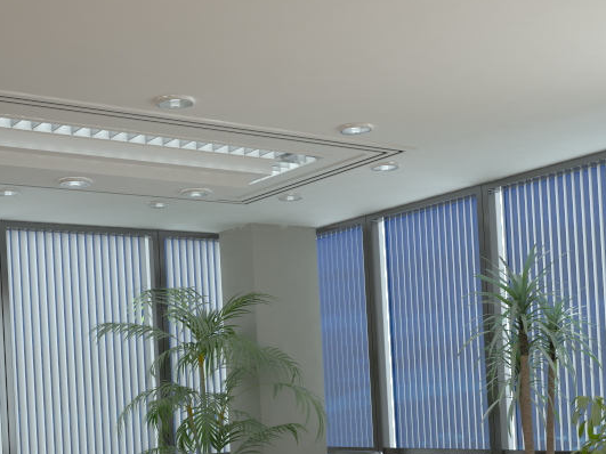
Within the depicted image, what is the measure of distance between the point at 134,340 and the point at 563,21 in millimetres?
6014

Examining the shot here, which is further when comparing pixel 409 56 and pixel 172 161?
pixel 172 161

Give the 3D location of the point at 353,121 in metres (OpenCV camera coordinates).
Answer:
(0.32, -0.65, 6.54)

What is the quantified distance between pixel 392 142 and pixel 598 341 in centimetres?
231

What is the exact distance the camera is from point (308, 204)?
9.22 m

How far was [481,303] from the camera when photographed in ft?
28.9

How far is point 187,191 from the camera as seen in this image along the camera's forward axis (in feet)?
24.2

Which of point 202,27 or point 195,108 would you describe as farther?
point 195,108

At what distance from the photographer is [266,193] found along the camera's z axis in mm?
8576

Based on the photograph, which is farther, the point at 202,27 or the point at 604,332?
the point at 604,332

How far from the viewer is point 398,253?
971 cm

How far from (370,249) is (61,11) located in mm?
5655

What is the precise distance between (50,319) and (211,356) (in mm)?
1598

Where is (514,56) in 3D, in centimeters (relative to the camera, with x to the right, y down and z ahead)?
(110, -88, 546)

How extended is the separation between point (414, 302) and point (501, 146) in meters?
2.46

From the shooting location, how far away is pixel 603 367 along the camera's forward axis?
305 inches

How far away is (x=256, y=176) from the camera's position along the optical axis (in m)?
7.48

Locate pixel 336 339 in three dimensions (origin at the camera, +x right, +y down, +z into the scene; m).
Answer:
(0.34, 1.16, 10.40)

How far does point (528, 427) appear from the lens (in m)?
7.08

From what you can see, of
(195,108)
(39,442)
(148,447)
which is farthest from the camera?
(148,447)

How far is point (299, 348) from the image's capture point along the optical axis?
1007cm

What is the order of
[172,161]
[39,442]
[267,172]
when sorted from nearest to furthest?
[172,161] < [267,172] < [39,442]

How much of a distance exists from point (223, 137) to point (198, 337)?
2.94 meters
